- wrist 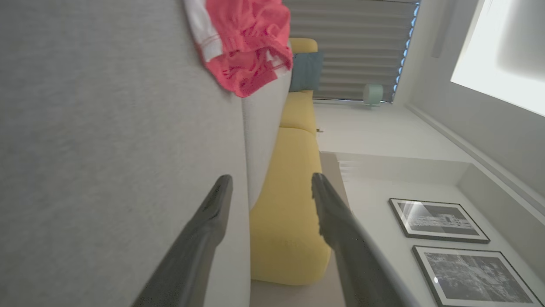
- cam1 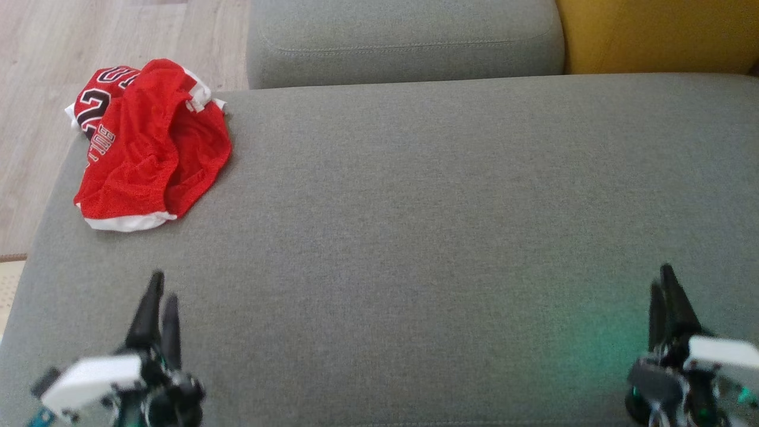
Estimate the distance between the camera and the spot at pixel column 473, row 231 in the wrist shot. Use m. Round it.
1.6 m
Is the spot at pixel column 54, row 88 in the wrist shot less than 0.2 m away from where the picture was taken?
Yes
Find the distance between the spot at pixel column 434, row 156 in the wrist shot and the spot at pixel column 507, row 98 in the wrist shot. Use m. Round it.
0.8 m
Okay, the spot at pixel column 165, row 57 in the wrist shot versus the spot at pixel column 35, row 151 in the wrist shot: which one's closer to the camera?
The spot at pixel column 35, row 151 in the wrist shot
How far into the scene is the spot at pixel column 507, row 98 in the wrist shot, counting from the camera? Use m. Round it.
1.9 m
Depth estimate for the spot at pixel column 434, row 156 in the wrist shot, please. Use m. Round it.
2.1 m
